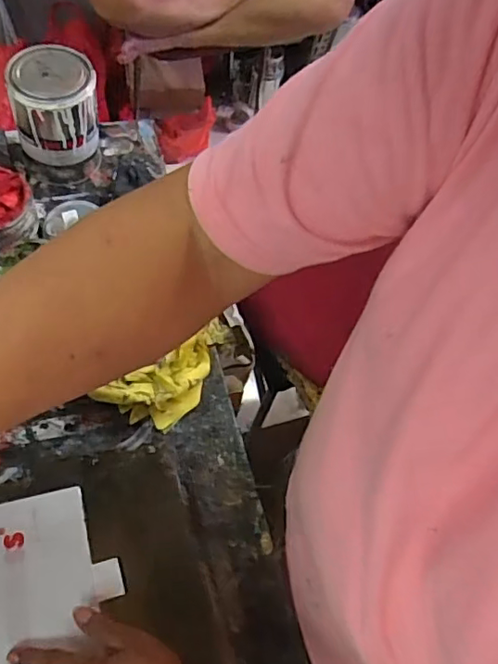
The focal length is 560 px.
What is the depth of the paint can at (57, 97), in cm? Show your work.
Endpoints: (51, 43), (52, 167)
Real size ≈ 16.1 cm
Size in the image = √((52 − 51)² + (167 − 43)²) = 124 px
Depth = focal length × real size / size in the image = 560 × 16.1 / 124 = 72.7 cm
